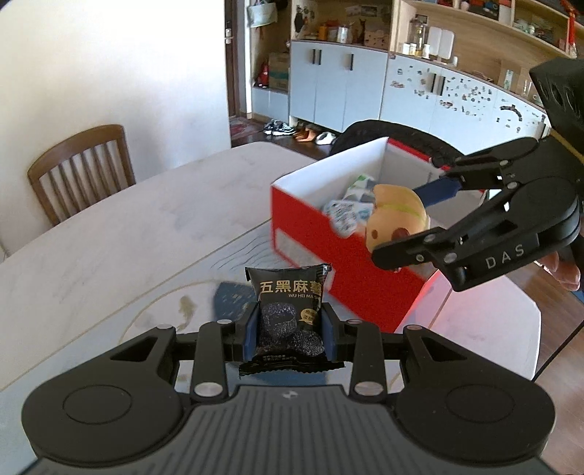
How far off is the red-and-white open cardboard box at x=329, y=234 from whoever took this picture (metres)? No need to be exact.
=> Estimated at 0.29 metres.
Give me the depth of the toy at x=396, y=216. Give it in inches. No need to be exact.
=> It's roughly 7 inches from the lens.
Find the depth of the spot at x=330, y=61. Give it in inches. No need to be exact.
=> Looks like 75 inches.
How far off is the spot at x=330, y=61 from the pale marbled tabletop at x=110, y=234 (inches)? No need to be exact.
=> About 88 inches, straight-line.
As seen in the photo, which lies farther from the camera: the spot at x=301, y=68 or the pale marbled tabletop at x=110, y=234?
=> Probably the spot at x=301, y=68.
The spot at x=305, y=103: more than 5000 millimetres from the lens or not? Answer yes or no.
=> no
